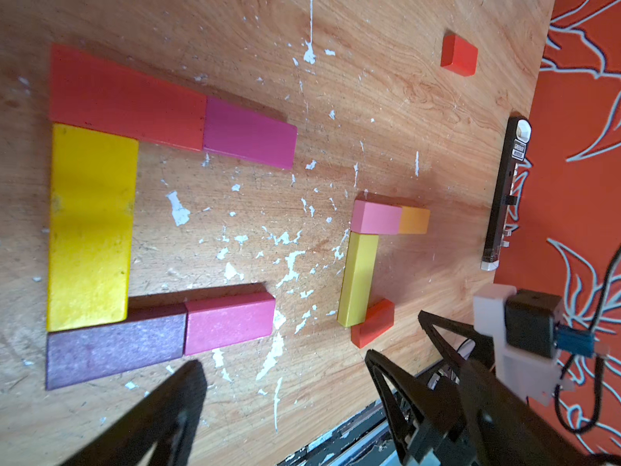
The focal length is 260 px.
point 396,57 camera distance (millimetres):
244
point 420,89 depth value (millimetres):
275
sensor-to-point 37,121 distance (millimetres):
125
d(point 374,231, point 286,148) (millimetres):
121
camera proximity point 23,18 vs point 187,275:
point 23,18
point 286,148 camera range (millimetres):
181
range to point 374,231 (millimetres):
253
